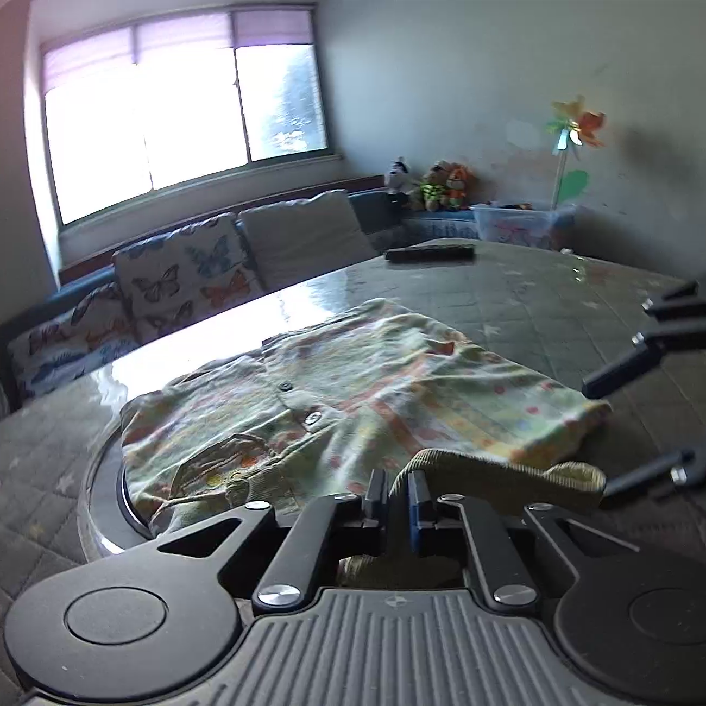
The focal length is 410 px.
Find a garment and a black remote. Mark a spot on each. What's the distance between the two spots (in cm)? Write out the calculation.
Garment: at (287, 422), depth ≈ 30.2 cm
Black remote: at (420, 253), depth ≈ 69.1 cm
Difference across the image ≈ 28.6 cm
Depth difference = 69.1 - 30.2 = 38.9 cm
Total distance = √(difference across the image² + depth difference²) = √(28.6² + 38.9²) = 48.3 cm
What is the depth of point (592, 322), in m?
0.393
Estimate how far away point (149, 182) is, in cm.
202.5
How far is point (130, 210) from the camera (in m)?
1.901
